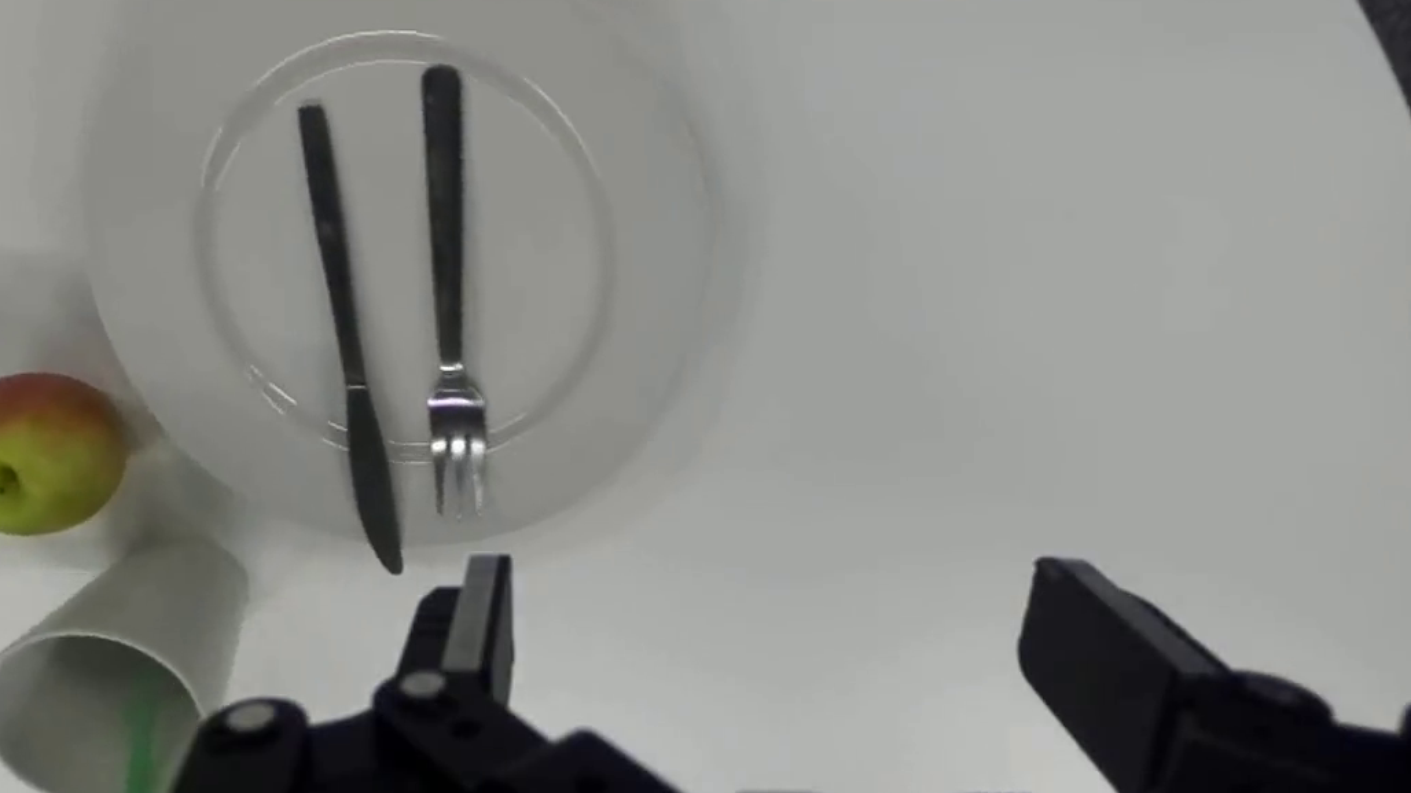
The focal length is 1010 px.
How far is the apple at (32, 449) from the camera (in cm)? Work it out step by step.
Real span ~ 6.6 cm
Edge pixels: (32, 373), (32, 535)
Span in pixels = 535 - 373 = 162 px
Distance from the camera = focal length * real span / span in pixels = 1010 * 6.6 / 162 = 41.1 cm
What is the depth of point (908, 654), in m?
0.527
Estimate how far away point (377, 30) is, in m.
0.387
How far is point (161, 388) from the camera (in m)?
0.427
